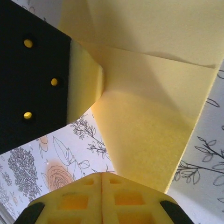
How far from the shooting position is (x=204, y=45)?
0.078 meters

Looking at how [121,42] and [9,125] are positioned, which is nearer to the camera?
[9,125]

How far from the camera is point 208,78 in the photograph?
3.15 inches

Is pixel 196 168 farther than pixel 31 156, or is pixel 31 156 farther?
pixel 31 156

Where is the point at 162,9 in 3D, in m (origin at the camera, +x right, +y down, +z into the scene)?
(0.023, -0.047, 0.084)

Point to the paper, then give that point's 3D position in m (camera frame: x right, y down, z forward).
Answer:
(149,131), at (0.020, 0.010, 0.098)

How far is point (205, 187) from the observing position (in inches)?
3.52

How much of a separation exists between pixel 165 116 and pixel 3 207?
260mm

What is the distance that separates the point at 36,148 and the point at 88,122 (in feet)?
0.241

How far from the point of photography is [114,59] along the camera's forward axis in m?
0.102

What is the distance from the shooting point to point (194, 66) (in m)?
0.082

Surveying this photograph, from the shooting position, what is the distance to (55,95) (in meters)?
0.071

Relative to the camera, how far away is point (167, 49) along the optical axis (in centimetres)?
8.7

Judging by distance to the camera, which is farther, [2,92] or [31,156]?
[31,156]

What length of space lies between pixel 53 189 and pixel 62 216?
11.5cm

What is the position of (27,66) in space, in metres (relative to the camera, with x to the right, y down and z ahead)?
(-0.030, -0.016, 0.062)

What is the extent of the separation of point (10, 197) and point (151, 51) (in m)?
0.237

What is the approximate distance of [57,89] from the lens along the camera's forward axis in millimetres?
71
